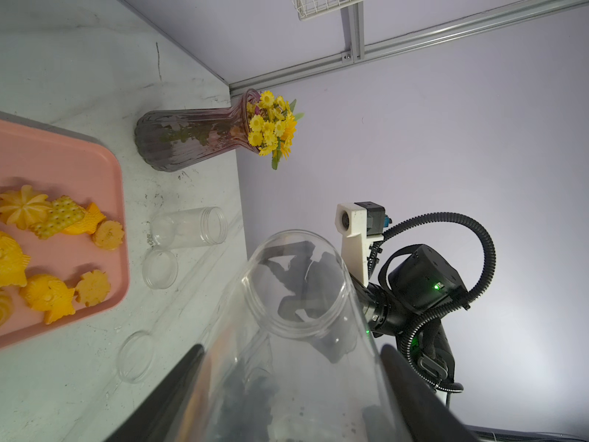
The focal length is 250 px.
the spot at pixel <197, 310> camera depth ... 22 inches
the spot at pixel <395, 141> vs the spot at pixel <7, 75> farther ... the spot at pixel <395, 141>
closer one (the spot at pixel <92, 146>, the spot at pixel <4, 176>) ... the spot at pixel <4, 176>
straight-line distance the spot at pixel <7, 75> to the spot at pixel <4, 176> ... 4 inches
